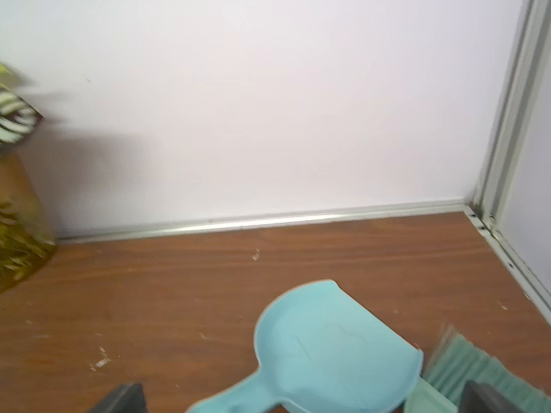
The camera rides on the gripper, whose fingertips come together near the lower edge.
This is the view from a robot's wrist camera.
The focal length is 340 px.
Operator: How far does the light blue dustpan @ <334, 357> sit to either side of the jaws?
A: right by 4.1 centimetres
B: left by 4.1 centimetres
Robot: A
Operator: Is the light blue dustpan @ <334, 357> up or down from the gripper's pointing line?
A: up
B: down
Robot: B
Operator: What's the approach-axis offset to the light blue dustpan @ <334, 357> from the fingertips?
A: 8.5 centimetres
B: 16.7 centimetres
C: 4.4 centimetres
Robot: B
